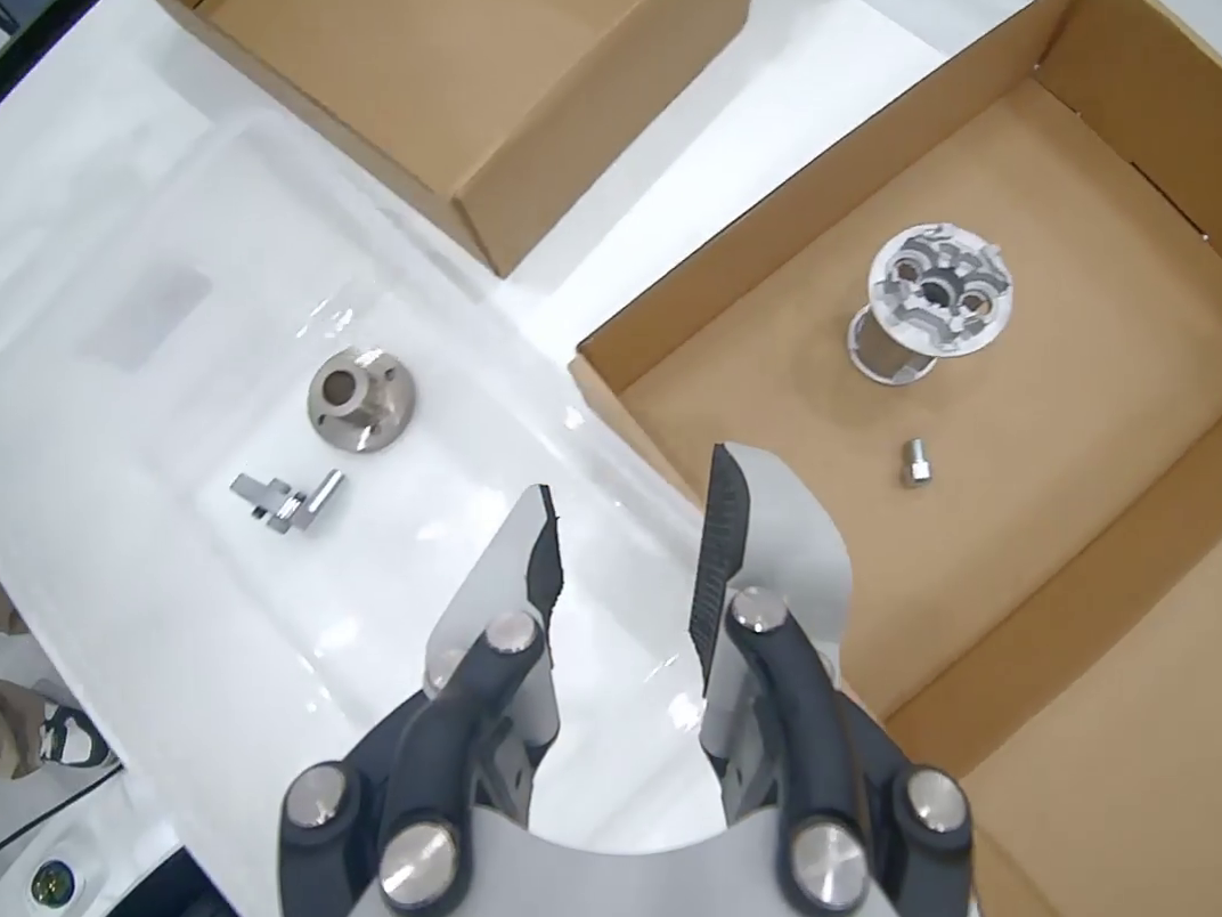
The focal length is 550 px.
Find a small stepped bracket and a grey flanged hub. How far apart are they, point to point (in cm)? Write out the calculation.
Small stepped bracket: pixel (285, 503), depth ~ 26.9 cm
Grey flanged hub: pixel (361, 397), depth ~ 27.1 cm
Offset across the image ~ 6.4 cm
Depth offset = 27.1 - 26.9 = 0.2 cm
Total distance = sqrt(offset across the image**2 + depth offset**2) = sqrt(6.4**2 + 0.2**2) = 6.4 cm
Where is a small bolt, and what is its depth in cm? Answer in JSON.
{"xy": [917, 462], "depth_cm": 26.0}
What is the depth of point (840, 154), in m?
0.230
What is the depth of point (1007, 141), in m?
0.287
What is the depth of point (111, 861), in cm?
51.4
